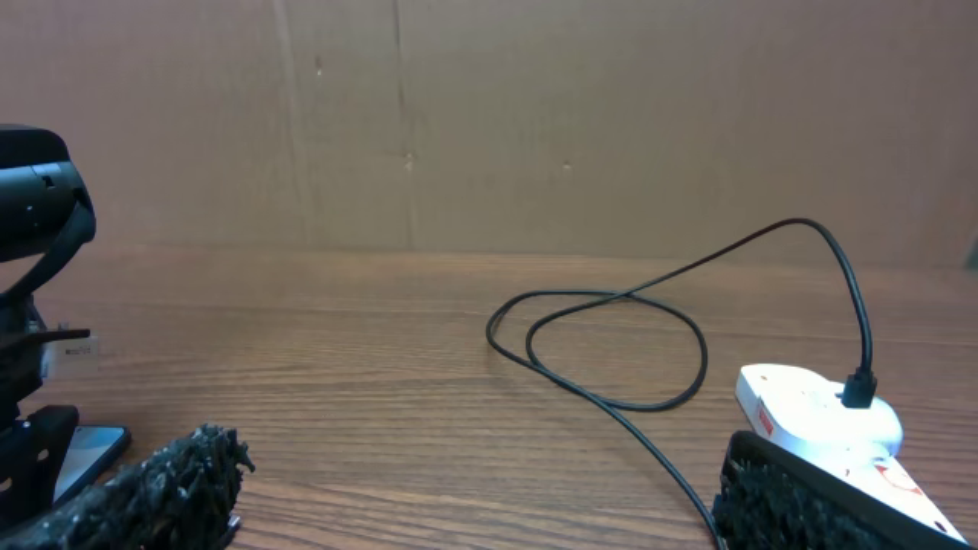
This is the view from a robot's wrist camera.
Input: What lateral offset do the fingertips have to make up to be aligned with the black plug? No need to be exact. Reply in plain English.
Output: Laterally, the black plug lies away from the gripper tips by 212 millimetres right.
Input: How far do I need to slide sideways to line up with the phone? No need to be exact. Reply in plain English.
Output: The sideways correction needed to align the end effector with the phone is 264 millimetres left.
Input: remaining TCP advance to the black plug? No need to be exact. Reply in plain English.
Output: In the pointing direction, the distance still to close between the jaws and the black plug is 157 millimetres.
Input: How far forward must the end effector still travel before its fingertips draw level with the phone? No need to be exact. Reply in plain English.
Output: Along the tool axis, the phone sits beyond the tool tip by 184 millimetres.
